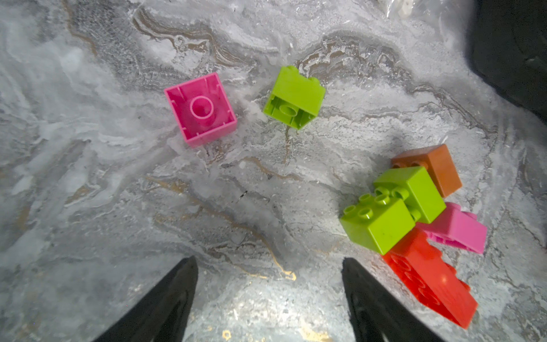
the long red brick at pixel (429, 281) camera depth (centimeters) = 12.2
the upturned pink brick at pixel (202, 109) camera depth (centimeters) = 12.0
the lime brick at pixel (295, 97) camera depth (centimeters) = 11.6
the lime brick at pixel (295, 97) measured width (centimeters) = 3.2
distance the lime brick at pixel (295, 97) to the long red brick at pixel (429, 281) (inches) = 5.5
